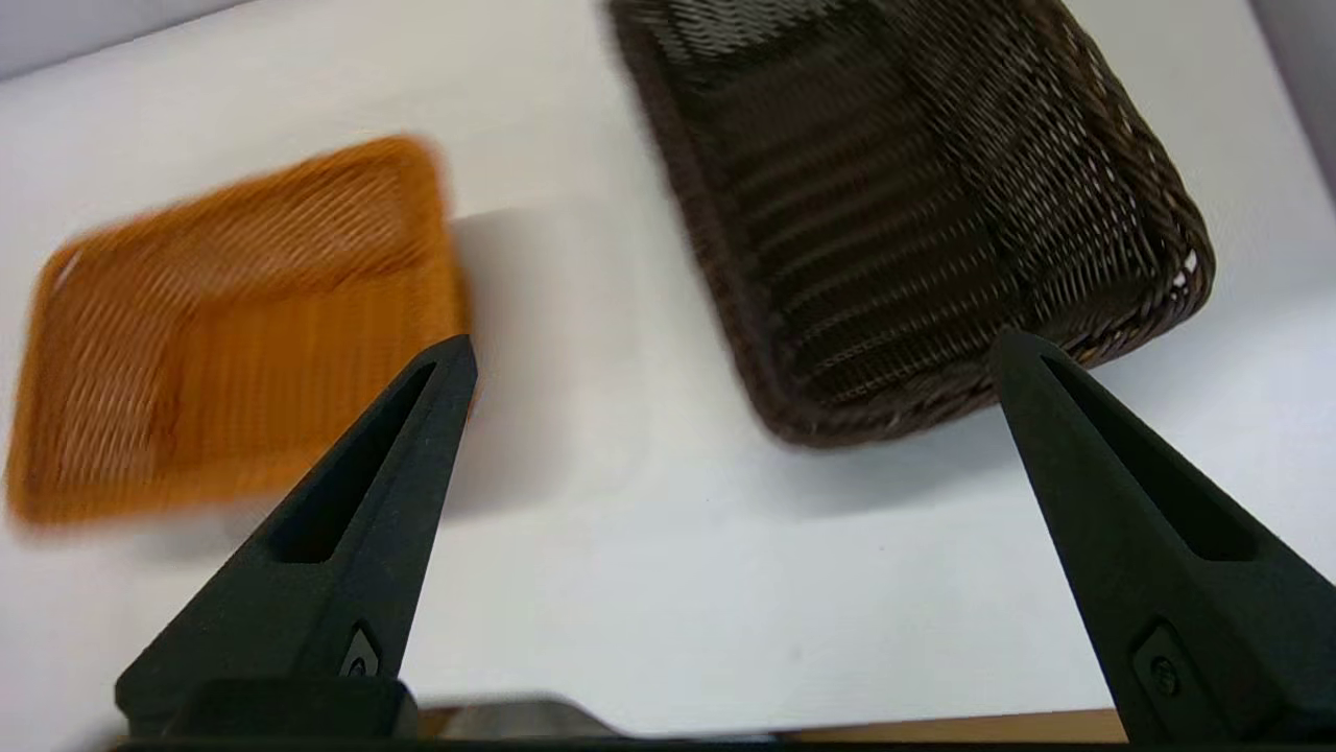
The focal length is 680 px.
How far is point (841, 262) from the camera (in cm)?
39.0
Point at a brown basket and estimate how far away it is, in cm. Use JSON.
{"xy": [934, 200], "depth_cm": 38.6}
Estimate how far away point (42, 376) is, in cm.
41.4
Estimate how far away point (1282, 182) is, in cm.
35.1
